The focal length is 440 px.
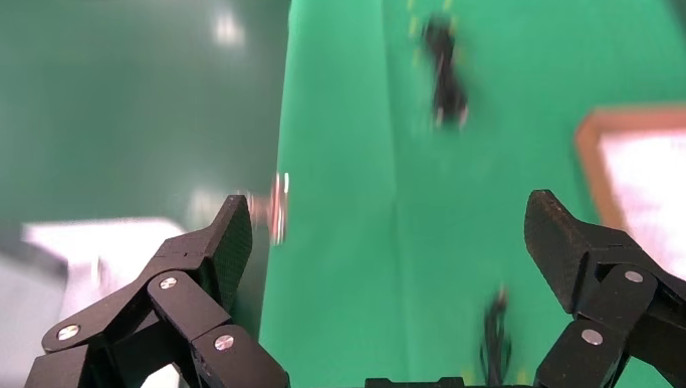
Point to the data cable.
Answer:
[446,77]

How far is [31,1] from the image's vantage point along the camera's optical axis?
25.91 inches

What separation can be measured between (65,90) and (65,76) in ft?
0.079

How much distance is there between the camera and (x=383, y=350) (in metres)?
0.442

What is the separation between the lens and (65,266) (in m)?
0.494

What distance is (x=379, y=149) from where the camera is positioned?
0.539m

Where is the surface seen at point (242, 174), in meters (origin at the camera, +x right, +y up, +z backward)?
(-0.120, 0.024, -0.531)

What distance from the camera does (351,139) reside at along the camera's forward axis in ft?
1.792

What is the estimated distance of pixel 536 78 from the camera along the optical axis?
57.7cm

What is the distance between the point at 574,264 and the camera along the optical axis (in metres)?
0.114

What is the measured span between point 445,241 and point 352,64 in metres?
0.273

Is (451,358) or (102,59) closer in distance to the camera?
(451,358)

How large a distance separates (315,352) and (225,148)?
266mm

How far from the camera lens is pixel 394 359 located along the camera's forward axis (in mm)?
438

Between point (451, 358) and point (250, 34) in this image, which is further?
point (250, 34)

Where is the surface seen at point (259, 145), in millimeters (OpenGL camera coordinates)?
(-103, 61, -547)

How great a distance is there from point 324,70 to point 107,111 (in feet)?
0.942
